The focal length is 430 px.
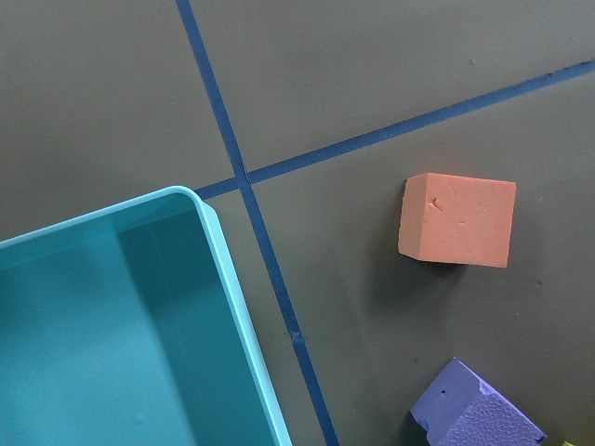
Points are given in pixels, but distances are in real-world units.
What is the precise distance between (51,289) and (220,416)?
170 millimetres

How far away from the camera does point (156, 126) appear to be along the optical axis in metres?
0.343

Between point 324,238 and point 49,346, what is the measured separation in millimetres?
237

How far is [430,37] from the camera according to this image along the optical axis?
0.349 metres

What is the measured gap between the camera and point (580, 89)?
1.169 ft

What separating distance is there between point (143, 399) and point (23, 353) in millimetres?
102

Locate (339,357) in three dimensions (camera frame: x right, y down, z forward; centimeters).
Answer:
(3.5, 10.9, 35.8)

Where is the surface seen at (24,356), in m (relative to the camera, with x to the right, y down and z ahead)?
(-0.219, 0.105, 0.345)

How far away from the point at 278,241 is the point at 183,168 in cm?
9.5

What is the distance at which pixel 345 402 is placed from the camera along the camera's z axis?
360 mm

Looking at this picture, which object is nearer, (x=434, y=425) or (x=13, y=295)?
(x=434, y=425)

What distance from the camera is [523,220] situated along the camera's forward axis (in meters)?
0.359

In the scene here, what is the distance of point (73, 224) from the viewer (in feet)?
0.802

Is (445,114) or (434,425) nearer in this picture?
(434,425)

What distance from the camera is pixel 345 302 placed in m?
0.356

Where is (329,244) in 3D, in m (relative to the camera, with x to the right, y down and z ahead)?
(0.026, 0.016, 0.353)

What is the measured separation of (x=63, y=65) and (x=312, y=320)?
28.3cm

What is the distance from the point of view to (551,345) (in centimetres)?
36.5

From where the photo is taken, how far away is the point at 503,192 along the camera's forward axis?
298 millimetres

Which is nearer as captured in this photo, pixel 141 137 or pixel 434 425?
pixel 434 425

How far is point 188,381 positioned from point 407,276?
19.9cm
